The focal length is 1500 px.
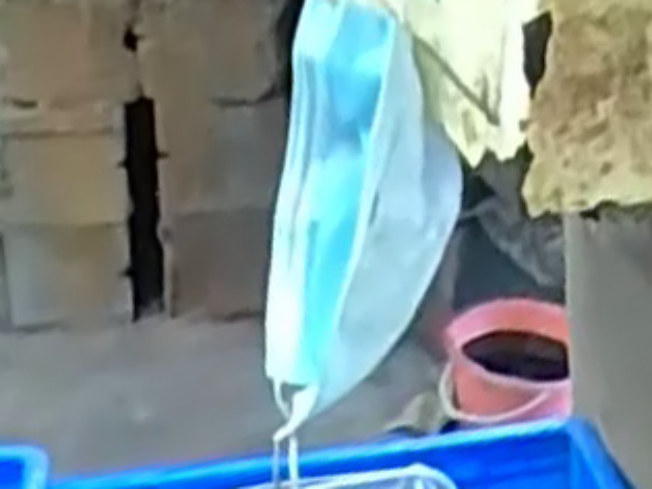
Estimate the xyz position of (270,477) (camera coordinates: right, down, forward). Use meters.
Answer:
(-0.029, 0.122, 0.790)

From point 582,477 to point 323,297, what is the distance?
0.327 m

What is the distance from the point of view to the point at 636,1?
1.490 ft

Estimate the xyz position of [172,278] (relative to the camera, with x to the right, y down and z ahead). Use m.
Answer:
(-0.225, 0.050, 2.216)

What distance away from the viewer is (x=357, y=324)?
1.848 ft

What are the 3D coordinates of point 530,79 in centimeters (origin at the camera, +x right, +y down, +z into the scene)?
(6.3, -5.1, 45.9)

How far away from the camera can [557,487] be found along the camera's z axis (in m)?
0.833

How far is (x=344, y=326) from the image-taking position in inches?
22.02

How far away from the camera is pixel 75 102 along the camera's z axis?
211.3 cm

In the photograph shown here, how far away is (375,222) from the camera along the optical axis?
0.537 meters

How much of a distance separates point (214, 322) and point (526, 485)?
143.5cm

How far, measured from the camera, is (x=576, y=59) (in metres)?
0.458

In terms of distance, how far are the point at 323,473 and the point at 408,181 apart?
0.291 metres

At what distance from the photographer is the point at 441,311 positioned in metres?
2.053

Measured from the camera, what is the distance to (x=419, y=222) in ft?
1.786
